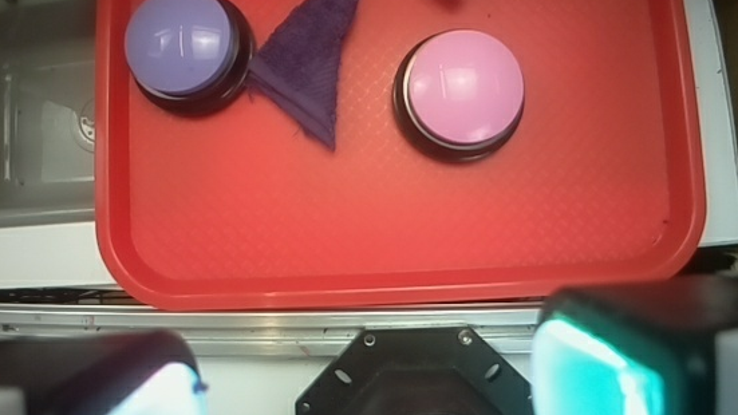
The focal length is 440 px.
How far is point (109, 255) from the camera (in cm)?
28.4
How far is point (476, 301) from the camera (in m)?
0.294
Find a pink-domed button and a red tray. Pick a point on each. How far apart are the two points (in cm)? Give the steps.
Pink-domed button: pixel (461, 90), depth: about 27.3 cm
Red tray: pixel (370, 248), depth: about 29.8 cm
Gap across the image: about 11.5 cm
Depth gap = 29.8 - 27.3 = 2.5 cm
Total distance = sqrt(gap across the image^2 + depth gap^2) = sqrt(11.5^2 + 2.5^2) = 11.8 cm
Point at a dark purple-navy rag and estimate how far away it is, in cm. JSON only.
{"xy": [308, 59], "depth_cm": 29.1}
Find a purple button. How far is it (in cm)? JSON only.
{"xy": [181, 46], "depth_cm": 27.9}
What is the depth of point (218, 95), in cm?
29.4
